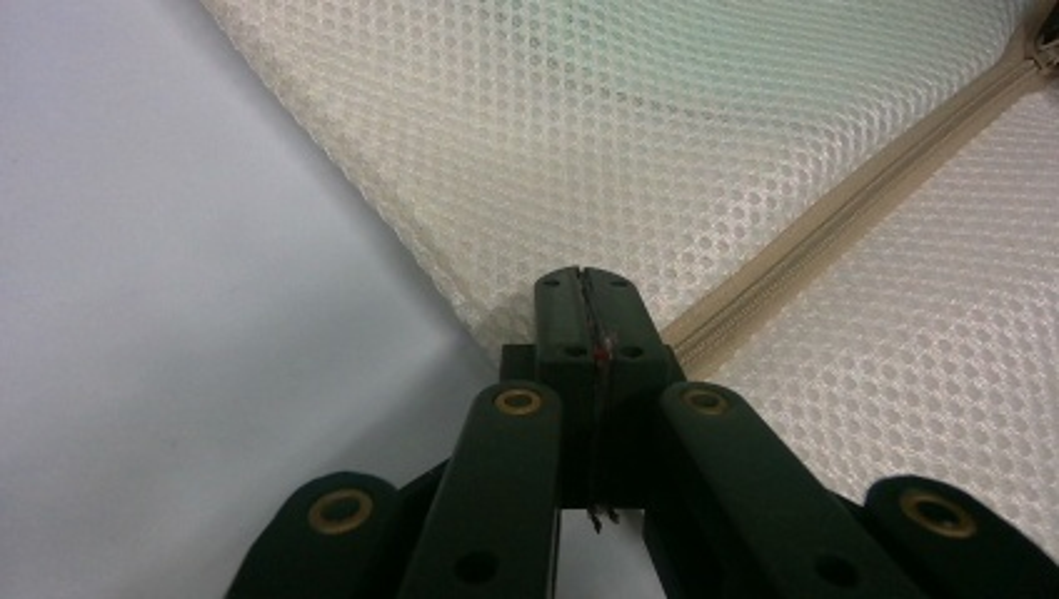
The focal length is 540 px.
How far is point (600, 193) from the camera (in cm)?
13.3
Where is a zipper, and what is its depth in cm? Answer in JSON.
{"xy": [710, 330], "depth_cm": 10.5}
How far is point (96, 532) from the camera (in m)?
0.093
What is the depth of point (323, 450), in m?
0.103
